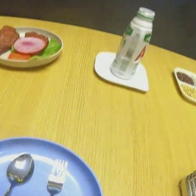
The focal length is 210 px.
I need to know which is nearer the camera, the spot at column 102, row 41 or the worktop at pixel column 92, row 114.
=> The worktop at pixel column 92, row 114.
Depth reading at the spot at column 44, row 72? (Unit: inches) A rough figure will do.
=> 19 inches.
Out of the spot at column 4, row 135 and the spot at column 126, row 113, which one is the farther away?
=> The spot at column 126, row 113.
